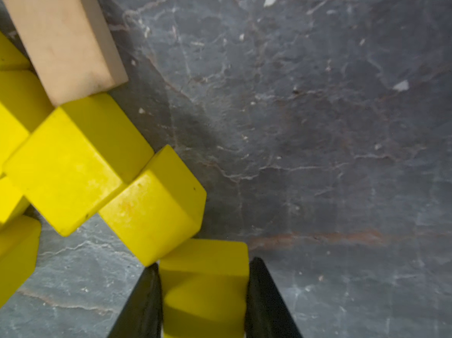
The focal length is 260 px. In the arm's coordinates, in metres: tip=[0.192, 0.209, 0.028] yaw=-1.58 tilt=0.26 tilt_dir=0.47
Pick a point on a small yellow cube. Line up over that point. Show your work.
Small yellow cube: at (204, 296)
Where the gripper would land: (200, 283)
Error right in the picture ≈ 0.002 m
Error up in the picture ≈ 0.004 m
Picture right, in the arm's axes = (cos(yaw), sin(yaw)) = (cos(-1.58), sin(-1.58)) = (-0.009, -1.000)
Picture up, in the arm's axes = (-sin(yaw), cos(yaw)) = (1.000, -0.009)
Move = error right × picture right + error up × picture up = 0.002 × (-0.009, -1.000) + 0.004 × (1.000, -0.009) = (0.004, -0.002) m
Goal = tip + move = (0.192, 0.209) + (0.004, -0.002) = (0.196, 0.207) m
Distance to move = √(0.004² + (-0.002)²) = 0.004 m
Lined up already (within 0.02 m)? 0.004 < 0.02, so yes
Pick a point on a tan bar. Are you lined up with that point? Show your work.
Tan bar: at (48, 1)
Where the gripper would land: (200, 283)
Error right in the picture ≈ -0.049 m
Error up in the picture ≈ 0.092 m
Picture right, in the arm's axes = (cos(yaw), sin(yaw)) = (cos(-1.58), sin(-1.58)) = (-0.009, -1.000)
Picture up, in the arm's axes = (-sin(yaw), cos(yaw)) = (1.000, -0.009)
Move = error right × picture right + error up × picture up = -0.049 × (-0.009, -1.000) + 0.092 × (1.000, -0.009) = (0.092, 0.048) m
Goal = tip + move = (0.192, 0.209) + (0.092, 0.048) = (0.284, 0.257) m
Distance to move = √(0.092² + 0.048²) = 0.104 m
Lined up (within 0.02 m)? 0.104 ≥ 0.02, so no
